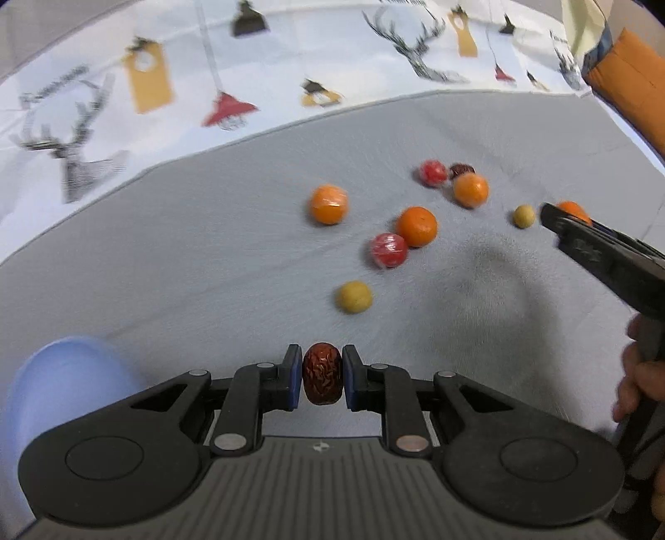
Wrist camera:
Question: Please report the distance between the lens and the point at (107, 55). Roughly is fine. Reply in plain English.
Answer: The range from the camera to the point at (107, 55) is 28 centimetres.

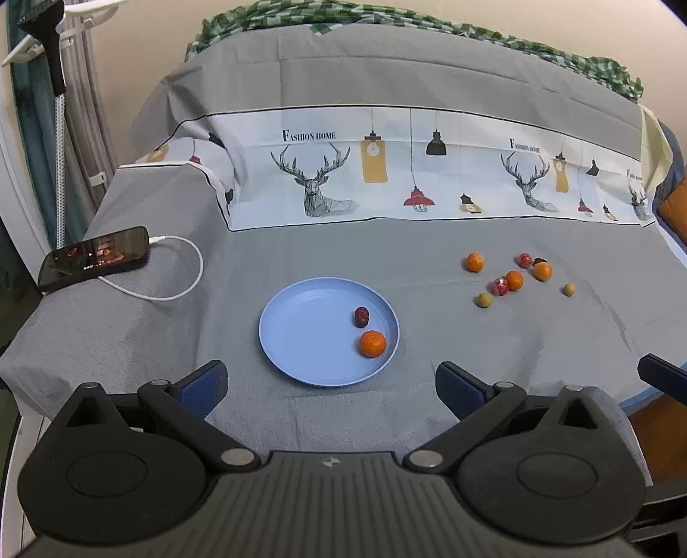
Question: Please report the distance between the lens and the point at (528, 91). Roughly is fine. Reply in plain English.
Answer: The range from the camera to the point at (528, 91) is 68 centimetres.

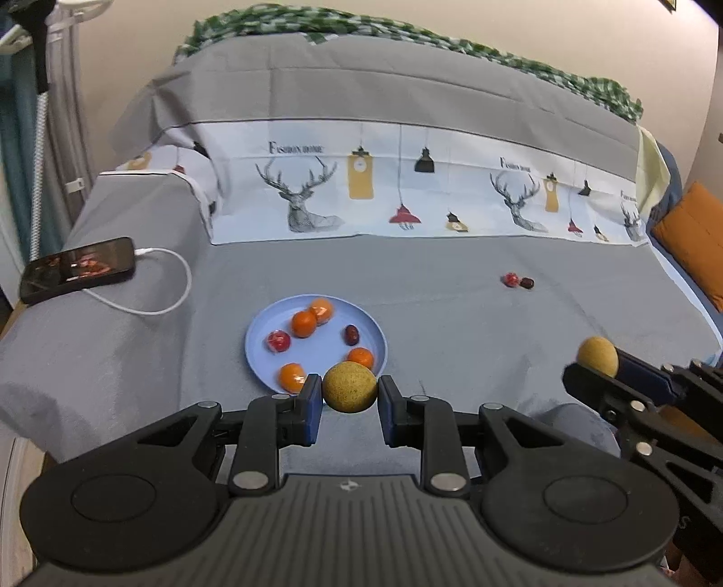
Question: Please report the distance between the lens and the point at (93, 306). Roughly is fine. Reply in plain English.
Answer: The range from the camera to the point at (93, 306) is 28 centimetres.

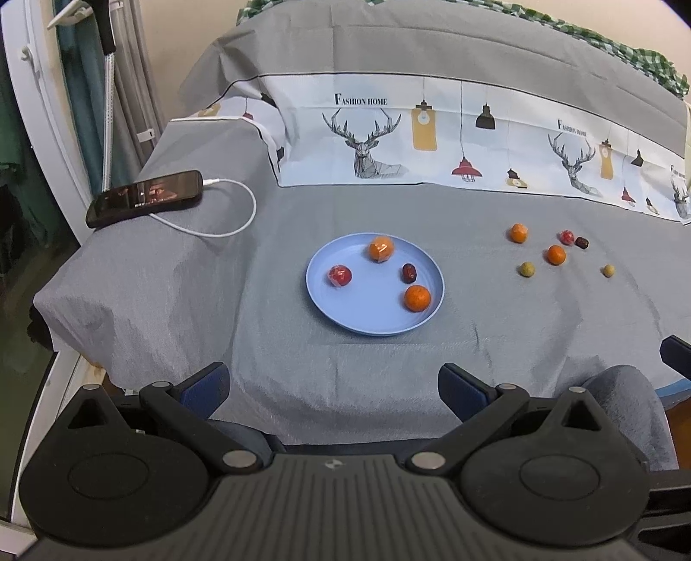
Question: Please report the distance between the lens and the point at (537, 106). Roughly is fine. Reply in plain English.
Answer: The range from the camera to the point at (537, 106) is 62 centimetres.

